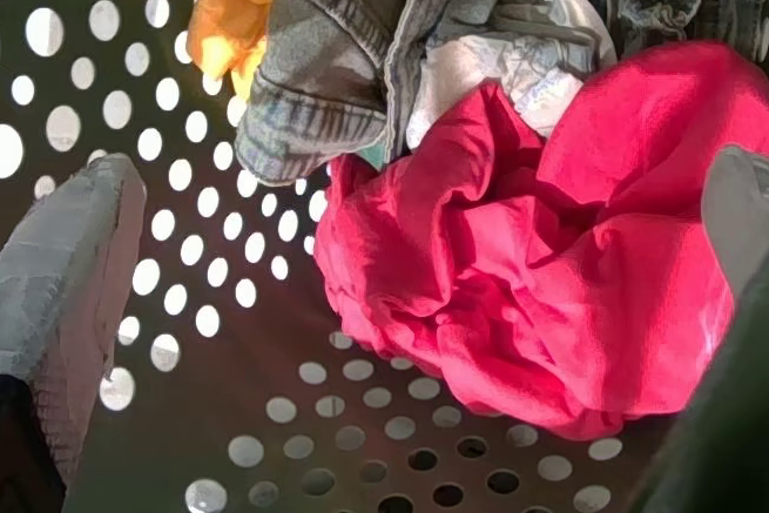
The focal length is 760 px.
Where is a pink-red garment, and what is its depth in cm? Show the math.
Position in the image: (517, 260)
Opposite edges: (534, 131), (598, 436)
Apparent size = sqrt((598 - 534)^2 + (436 - 131)^2) = 312 px
Physical size ≈ 13.3 cm
Depth = focal length * physical size / apparent size = 760 * 13.3 / 312 = 32.4 cm
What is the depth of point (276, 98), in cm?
29.7
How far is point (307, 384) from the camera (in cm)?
37.0
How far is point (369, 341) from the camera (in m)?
0.366
